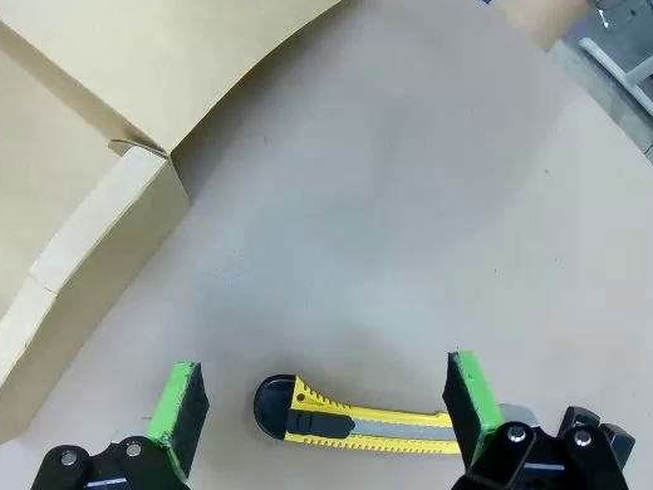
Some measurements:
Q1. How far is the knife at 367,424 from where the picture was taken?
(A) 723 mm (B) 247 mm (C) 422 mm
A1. B

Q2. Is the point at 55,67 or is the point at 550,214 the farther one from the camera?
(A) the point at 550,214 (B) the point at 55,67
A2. A

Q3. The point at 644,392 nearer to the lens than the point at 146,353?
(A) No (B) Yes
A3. A

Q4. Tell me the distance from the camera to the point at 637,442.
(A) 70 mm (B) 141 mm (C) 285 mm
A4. C

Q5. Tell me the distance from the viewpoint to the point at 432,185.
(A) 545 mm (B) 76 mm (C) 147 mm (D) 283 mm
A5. D

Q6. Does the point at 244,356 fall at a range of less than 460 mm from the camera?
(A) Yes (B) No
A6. A

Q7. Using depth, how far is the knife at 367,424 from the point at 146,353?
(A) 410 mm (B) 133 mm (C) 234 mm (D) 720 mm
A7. B

